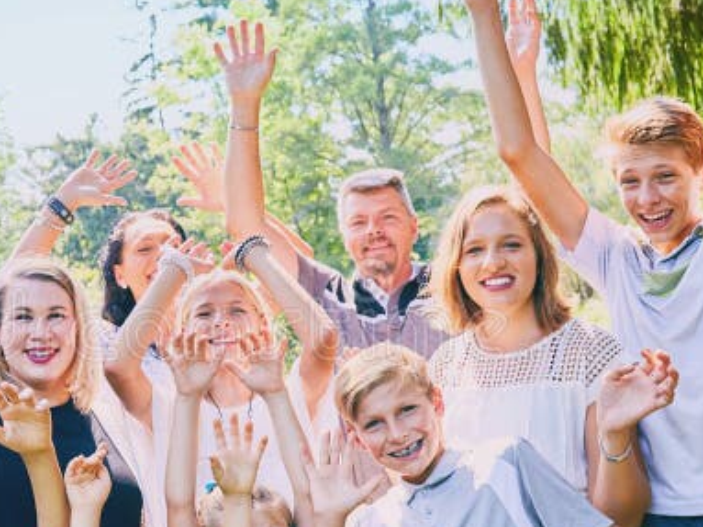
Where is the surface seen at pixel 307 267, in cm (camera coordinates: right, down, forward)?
(-17, 1, 347)

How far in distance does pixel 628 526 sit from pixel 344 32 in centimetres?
1228

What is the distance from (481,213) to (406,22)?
12719 millimetres

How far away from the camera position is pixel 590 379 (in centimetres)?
239

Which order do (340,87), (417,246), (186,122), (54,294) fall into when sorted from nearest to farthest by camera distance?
(54,294), (186,122), (340,87), (417,246)

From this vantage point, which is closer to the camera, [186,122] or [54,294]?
[54,294]

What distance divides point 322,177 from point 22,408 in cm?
973

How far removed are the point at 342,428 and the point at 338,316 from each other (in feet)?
2.85

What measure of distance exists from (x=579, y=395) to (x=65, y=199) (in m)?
1.98

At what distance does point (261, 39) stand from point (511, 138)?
41.1 inches

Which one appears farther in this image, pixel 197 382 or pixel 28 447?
pixel 197 382

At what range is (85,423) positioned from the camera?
7.84 feet

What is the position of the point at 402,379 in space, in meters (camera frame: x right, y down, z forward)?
(0.12, 0.28, 2.29)

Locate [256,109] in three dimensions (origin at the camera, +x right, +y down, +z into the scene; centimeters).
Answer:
(-32, -51, 311)

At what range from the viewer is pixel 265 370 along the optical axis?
8.08 feet

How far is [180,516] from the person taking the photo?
232 cm

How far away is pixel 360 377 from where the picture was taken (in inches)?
90.6

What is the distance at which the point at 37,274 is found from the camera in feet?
7.97

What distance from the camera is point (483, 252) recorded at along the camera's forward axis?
2.58 metres

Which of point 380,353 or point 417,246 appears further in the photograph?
point 417,246

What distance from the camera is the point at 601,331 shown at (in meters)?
2.50

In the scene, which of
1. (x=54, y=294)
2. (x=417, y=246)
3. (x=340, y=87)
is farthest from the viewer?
(x=417, y=246)

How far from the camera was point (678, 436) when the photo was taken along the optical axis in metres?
2.38
